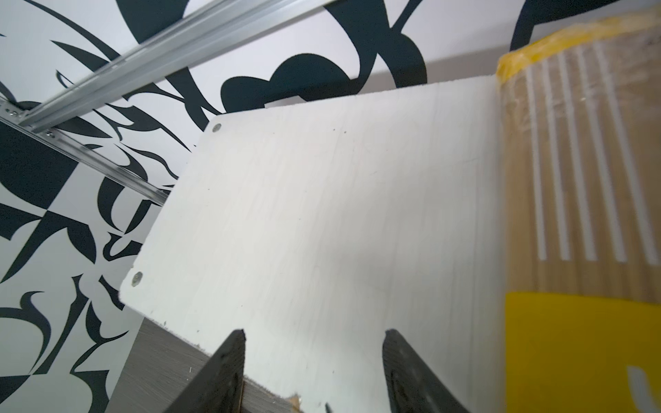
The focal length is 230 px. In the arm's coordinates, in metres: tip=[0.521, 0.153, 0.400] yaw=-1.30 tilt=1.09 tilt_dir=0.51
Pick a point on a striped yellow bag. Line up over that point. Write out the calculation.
Striped yellow bag: at (572, 178)
Spot straight below the gripper: (337, 345)
Gap right in the picture ≈ 0.104 m
Gap up in the picture ≈ 0.045 m
Picture right, in the arm's axes = (cos(yaw), sin(yaw)) = (cos(-1.30), sin(-1.30)) = (0.267, -0.964)
Picture up, in the arm's axes = (-sin(yaw), cos(yaw)) = (0.964, 0.267)
Move = gap right × picture right + gap up × picture up = 0.104 × (0.267, -0.964) + 0.045 × (0.964, 0.267) = (0.071, -0.088) m
Target = tip + move = (0.521, 0.153) + (0.071, -0.088) = (0.592, 0.065) m
Distance to move = √(0.071² + (-0.088)²) = 0.113 m
Already lined up (within 0.02 m)? 0.113 ≥ 0.02, so no
